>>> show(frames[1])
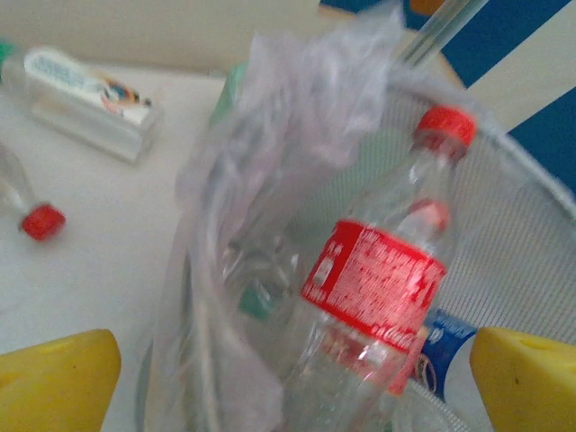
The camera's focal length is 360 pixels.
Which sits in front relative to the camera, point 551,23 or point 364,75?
Point 364,75
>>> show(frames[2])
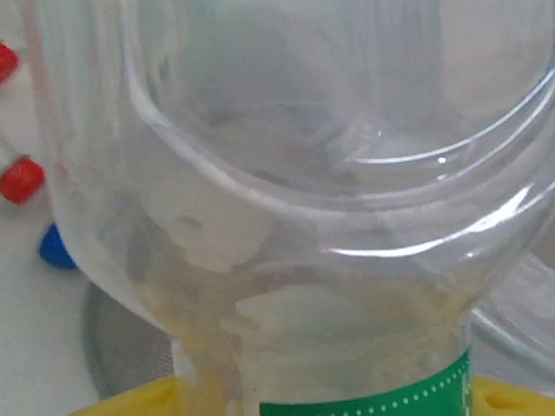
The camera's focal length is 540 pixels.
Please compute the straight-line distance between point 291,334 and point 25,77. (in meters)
0.478 m
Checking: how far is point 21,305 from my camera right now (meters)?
0.367 m
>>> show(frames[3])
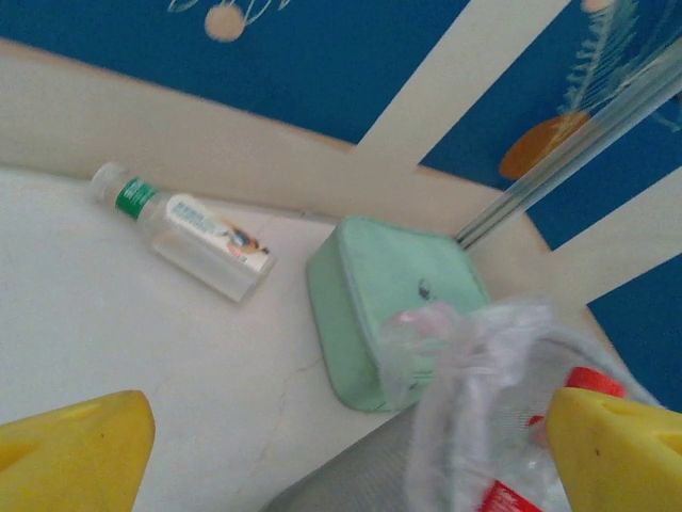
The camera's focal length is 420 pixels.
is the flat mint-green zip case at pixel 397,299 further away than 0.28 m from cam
Yes
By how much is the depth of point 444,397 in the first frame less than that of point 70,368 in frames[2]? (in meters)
0.142 m
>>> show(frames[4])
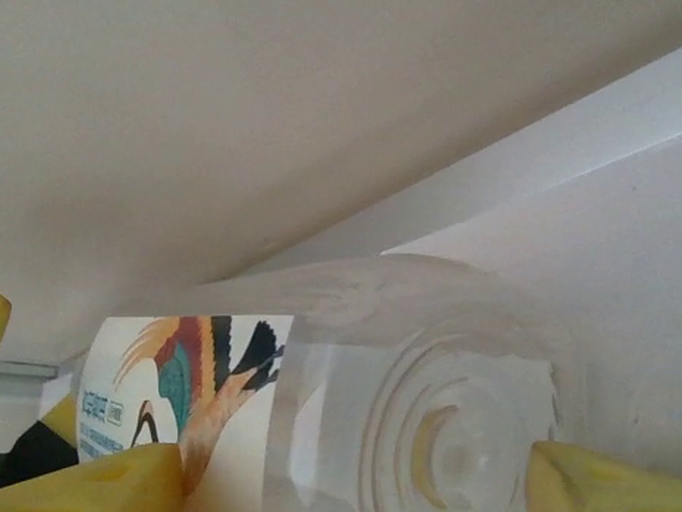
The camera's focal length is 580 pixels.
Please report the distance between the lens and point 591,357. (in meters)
0.109 m
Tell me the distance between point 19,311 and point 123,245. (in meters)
0.184 m
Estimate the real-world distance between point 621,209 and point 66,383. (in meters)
0.510 m
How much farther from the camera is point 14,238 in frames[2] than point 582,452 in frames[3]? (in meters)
0.307 m
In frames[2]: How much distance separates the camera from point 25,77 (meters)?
0.461 m
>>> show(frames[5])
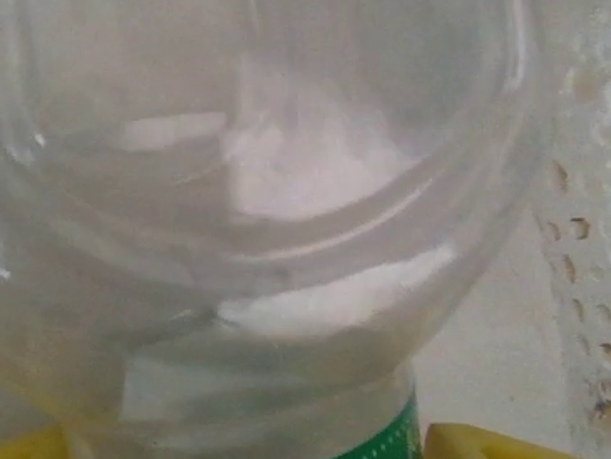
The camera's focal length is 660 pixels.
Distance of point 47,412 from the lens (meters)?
0.095 m
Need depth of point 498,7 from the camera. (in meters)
0.123 m
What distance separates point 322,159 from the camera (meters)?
0.118 m
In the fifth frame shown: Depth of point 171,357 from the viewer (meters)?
0.085 m
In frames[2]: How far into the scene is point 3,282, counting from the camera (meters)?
0.369 m
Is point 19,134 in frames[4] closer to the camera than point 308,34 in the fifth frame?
No
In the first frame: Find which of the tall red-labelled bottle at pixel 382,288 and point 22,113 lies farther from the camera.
Point 22,113
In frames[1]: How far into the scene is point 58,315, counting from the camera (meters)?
0.301 m
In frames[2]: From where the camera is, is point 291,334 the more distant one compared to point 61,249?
No
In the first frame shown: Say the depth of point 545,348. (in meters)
0.076 m
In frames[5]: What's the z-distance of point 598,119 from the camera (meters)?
0.128 m
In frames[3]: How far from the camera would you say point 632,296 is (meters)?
0.670 m
